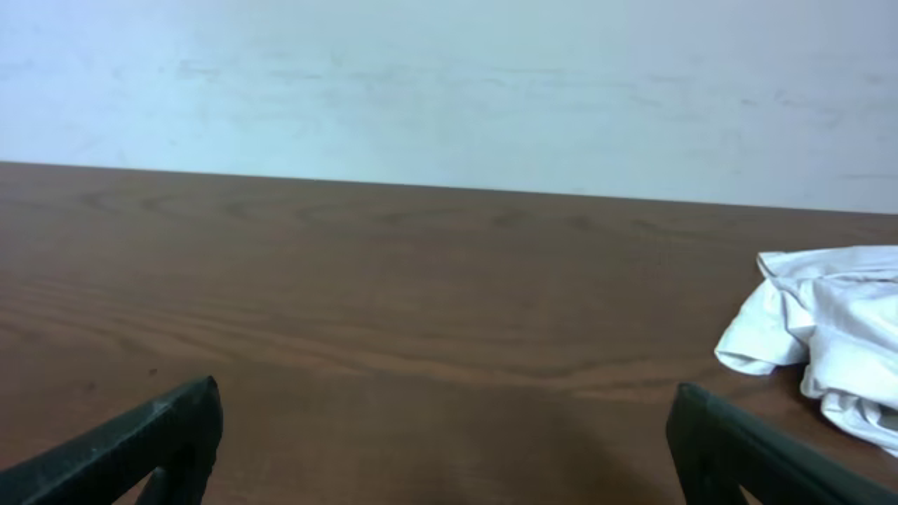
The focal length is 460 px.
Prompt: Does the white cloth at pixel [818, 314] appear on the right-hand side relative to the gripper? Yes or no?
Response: Yes

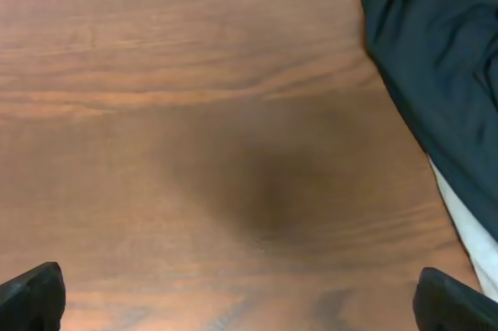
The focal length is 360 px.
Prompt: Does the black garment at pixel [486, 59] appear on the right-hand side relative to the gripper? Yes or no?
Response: Yes

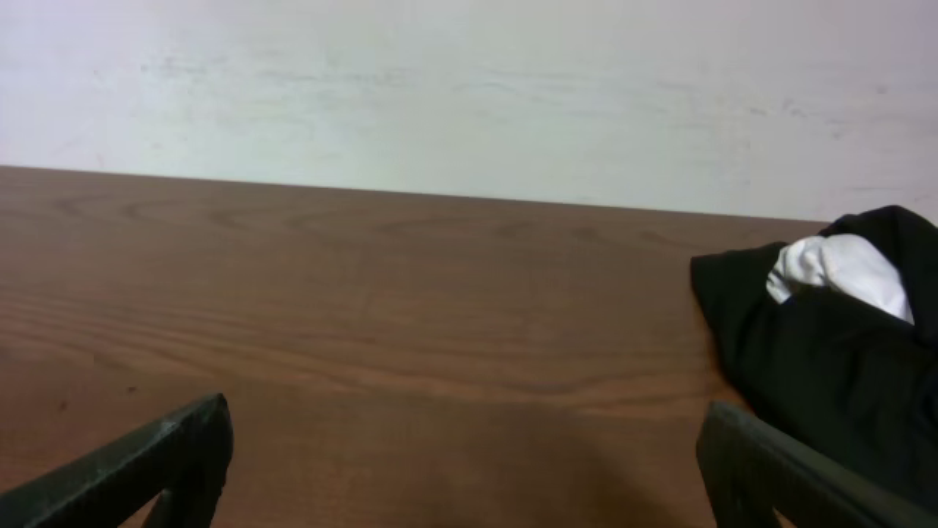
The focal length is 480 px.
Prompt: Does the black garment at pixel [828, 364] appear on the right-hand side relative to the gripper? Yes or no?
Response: Yes

